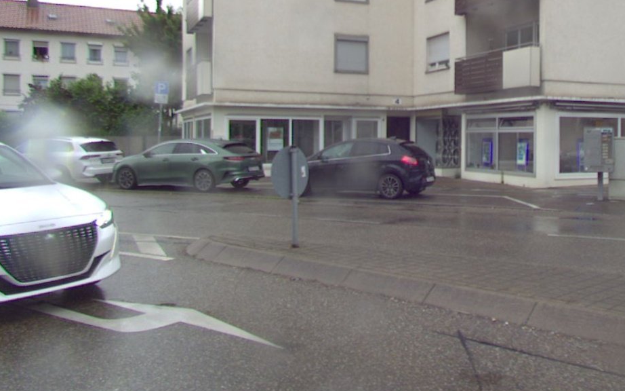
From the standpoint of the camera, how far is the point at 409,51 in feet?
89.6

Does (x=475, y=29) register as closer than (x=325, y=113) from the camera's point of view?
Yes

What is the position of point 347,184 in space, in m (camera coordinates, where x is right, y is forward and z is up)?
(0.90, 17.00, 0.26)

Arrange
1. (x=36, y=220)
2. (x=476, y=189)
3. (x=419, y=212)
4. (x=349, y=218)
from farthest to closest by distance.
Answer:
1. (x=476, y=189)
2. (x=419, y=212)
3. (x=349, y=218)
4. (x=36, y=220)

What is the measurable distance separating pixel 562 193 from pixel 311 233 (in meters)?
11.3

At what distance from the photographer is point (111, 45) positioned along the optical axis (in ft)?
189

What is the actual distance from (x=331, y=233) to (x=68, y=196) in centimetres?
483

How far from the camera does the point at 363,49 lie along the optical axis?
26730mm

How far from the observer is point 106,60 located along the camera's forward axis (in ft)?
189

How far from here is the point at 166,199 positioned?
18346mm

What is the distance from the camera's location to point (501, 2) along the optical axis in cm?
2058

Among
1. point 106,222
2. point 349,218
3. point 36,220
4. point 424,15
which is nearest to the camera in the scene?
point 36,220

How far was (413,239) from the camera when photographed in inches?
392

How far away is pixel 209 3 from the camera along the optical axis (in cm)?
2508

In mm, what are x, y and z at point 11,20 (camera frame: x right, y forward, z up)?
(-23193, 56784, 13438)

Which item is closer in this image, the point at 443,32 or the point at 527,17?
the point at 527,17

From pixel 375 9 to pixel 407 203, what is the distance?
513 inches

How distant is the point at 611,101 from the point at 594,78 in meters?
0.87

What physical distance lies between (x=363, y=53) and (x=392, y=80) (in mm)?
1641

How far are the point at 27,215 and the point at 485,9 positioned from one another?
18.8 m

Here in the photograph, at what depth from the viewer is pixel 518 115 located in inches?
793

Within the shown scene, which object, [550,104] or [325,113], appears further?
[325,113]

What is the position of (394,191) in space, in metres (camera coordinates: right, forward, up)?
(2.01, 16.32, 0.07)
